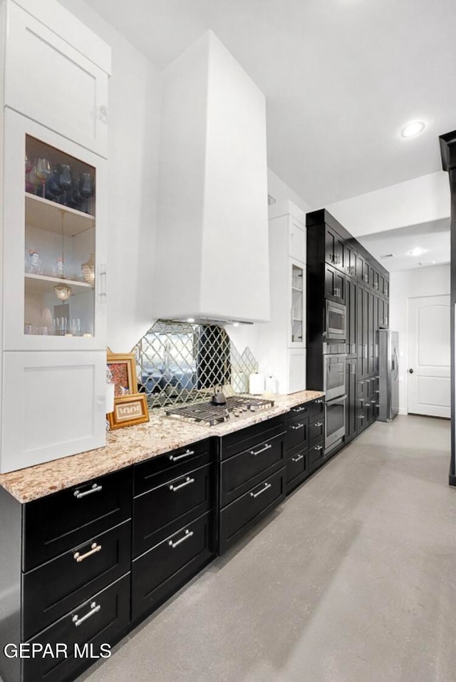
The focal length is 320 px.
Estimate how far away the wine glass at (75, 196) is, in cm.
155.2
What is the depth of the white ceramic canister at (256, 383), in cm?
319.1
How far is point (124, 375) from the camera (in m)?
2.04
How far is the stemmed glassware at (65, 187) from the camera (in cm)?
151.5
